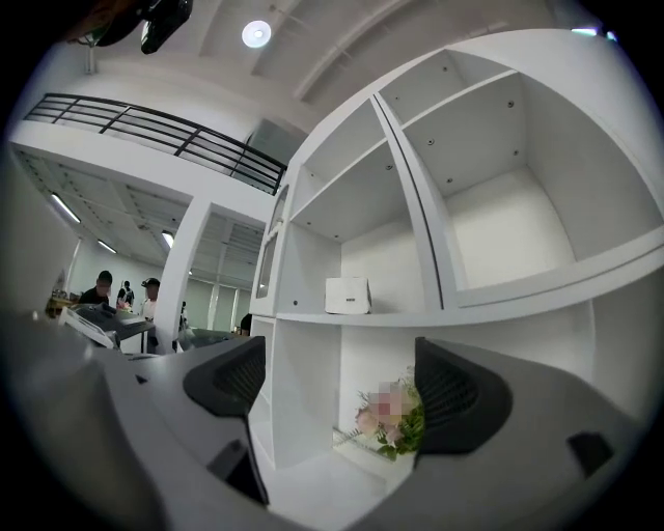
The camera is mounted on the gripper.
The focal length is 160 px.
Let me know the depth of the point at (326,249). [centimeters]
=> 59.6
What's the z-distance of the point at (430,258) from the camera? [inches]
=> 5.9
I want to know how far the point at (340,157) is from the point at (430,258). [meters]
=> 0.615
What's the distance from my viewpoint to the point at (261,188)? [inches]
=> 83.4
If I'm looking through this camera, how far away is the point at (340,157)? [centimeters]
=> 57.5
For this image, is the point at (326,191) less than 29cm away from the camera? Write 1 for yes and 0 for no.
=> 0
